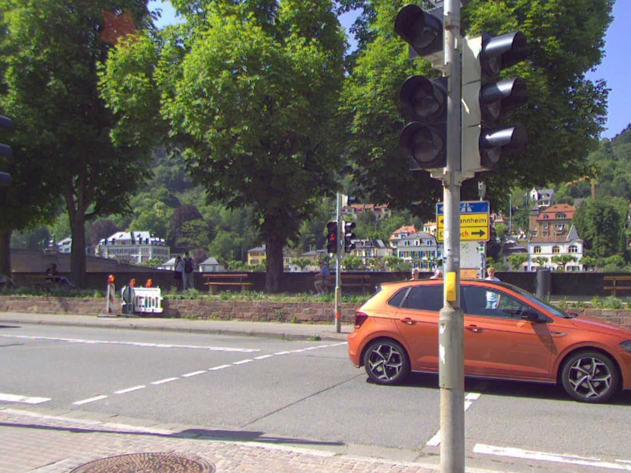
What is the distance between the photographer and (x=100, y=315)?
19758mm

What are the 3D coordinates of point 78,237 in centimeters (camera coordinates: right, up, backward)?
(-1209, -8, -3003)

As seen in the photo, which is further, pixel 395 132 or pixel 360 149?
pixel 360 149

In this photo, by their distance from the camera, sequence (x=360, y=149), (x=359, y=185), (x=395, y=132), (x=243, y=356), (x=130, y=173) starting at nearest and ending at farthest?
(x=395, y=132)
(x=243, y=356)
(x=360, y=149)
(x=359, y=185)
(x=130, y=173)

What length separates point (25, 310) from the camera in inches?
872

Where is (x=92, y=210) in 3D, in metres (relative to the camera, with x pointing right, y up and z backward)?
(-11.90, 1.32, -31.47)

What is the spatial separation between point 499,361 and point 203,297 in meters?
14.4

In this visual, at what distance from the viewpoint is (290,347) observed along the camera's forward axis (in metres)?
11.6

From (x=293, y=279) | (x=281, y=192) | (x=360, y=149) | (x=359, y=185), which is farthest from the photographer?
(x=293, y=279)

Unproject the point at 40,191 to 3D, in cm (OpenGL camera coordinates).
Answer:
(-1594, 251, -3428)

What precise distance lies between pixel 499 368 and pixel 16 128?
2411 centimetres

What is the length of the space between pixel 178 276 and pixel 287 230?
25.9ft

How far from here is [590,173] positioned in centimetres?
1941

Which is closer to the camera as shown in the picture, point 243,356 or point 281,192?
point 243,356

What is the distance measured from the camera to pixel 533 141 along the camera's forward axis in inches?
729

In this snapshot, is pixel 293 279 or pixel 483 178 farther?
pixel 293 279

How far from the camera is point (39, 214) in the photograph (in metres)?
36.6

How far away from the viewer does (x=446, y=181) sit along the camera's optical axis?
153 inches

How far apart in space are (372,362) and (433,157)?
463 centimetres

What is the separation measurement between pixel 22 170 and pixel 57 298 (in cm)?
1316

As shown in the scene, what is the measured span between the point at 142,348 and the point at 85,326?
6.48 meters

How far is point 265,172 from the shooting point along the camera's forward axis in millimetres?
23049

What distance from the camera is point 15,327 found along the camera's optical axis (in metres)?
15.9
